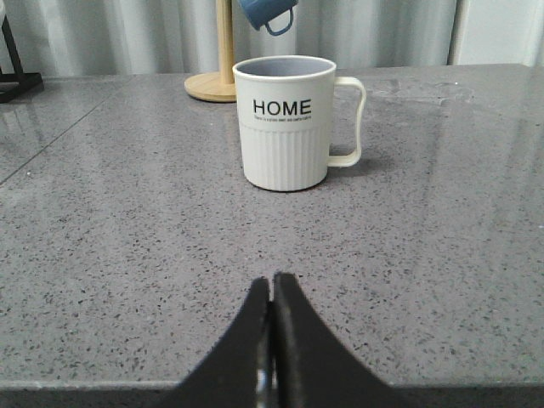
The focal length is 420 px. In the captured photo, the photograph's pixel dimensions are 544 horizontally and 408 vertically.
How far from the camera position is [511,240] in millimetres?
289

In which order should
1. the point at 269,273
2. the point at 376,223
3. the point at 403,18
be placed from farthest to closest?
the point at 403,18
the point at 376,223
the point at 269,273

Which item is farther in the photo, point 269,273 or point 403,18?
point 403,18

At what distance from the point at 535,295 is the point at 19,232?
34.3 centimetres

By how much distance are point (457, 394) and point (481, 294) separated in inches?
2.75

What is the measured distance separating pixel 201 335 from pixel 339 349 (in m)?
0.160

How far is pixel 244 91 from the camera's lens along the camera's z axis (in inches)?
12.70

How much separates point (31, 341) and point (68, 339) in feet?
0.062

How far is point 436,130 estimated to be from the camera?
18.65 inches

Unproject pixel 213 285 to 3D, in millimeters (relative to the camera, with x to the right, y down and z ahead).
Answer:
(-34, 55, 255)

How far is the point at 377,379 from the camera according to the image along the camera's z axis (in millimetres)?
67

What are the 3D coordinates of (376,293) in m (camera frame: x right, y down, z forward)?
(0.063, 0.058, 0.245)

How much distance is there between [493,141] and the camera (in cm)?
44.0

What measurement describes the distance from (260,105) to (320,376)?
26.9cm

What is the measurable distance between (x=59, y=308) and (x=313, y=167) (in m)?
0.209

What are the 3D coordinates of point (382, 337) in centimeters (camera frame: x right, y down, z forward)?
(5.9, 7.4, 21.8)

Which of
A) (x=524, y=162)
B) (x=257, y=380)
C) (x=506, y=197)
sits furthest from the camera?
(x=524, y=162)

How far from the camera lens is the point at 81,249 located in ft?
0.950

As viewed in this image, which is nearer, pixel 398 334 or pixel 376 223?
pixel 398 334

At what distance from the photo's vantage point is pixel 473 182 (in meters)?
0.363

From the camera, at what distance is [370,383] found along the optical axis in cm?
6.5

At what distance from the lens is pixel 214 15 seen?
2.316 feet
